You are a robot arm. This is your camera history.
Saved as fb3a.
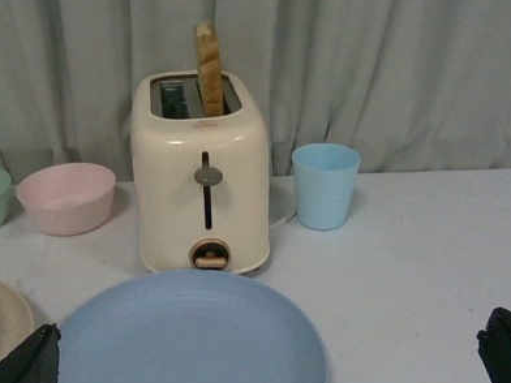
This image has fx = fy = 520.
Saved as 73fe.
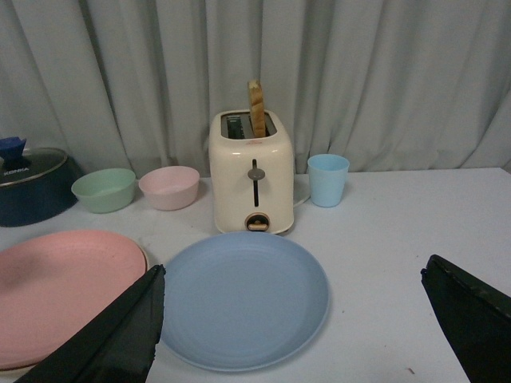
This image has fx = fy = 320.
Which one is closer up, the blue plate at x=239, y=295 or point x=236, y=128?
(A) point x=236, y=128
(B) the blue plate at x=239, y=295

(B) the blue plate at x=239, y=295

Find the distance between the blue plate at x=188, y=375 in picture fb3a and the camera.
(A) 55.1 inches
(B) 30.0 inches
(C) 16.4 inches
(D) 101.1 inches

(C) 16.4 inches

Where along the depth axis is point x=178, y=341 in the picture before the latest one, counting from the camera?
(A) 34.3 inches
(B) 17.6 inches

(B) 17.6 inches

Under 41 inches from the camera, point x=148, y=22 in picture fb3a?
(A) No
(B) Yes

(B) Yes

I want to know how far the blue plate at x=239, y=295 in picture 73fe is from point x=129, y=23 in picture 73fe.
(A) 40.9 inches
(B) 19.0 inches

(B) 19.0 inches

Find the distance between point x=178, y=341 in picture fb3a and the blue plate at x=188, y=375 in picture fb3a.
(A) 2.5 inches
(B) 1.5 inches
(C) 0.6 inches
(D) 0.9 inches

(B) 1.5 inches

